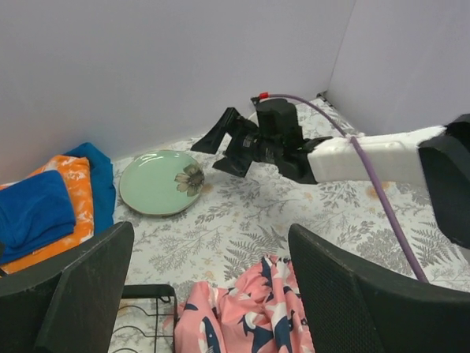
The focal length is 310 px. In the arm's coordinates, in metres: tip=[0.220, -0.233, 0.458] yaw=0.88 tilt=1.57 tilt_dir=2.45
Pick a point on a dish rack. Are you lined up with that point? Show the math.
Dish rack: at (141, 352)
Spot straight below the gripper: below the picture
Error right in the picture ≈ -0.099 m
Error up in the picture ≈ 0.037 m
Picture right, in the arm's axes = (cos(yaw), sin(yaw)) = (cos(0.88), sin(0.88)) = (0.637, 0.771)
Picture up, in the arm's axes = (-sin(yaw), cos(yaw)) = (-0.771, 0.637)
Move = error right × picture right + error up × picture up = -0.099 × (0.637, 0.771) + 0.037 × (-0.771, 0.637) = (-0.092, -0.053) m
Target = tip + move = (0.220, -0.233) + (-0.092, -0.053) = (0.128, -0.286) m
Length of the move = √((-0.092)² + (-0.053)²) = 0.106 m
Lined up (within 0.02 m)? 0.106 ≥ 0.02, so no
